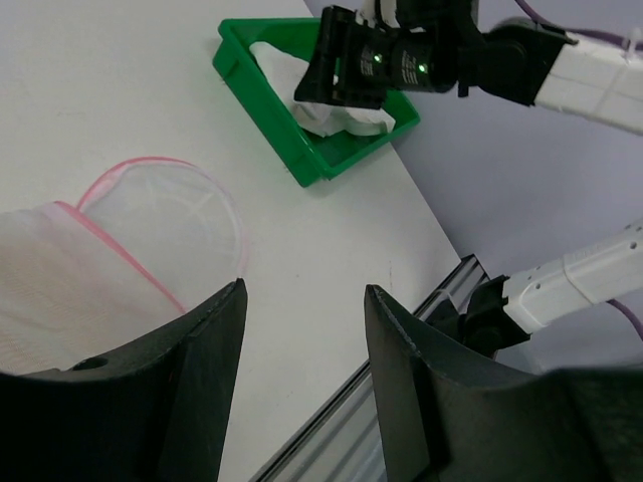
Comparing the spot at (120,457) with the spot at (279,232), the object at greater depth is the spot at (279,232).
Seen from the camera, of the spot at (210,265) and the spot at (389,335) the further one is the spot at (210,265).
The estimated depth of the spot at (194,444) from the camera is 92 millimetres.
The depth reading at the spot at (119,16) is 472 millimetres.
